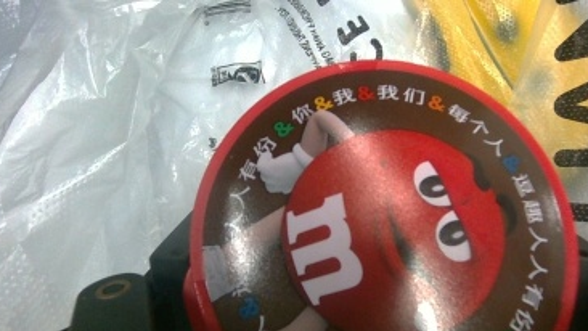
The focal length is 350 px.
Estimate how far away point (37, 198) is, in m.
0.08
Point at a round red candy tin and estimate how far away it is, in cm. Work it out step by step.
Position in the image: (383, 273)
Opposite edges: (193, 223), (571, 223)
Apparent size = 571 - 193 = 378 px
True size ≈ 5.8 cm
Depth = focal length × true size / apparent size = 350 × 5.8 / 378 = 5.4 cm
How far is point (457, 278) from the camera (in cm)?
5.0
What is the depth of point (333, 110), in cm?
5.6
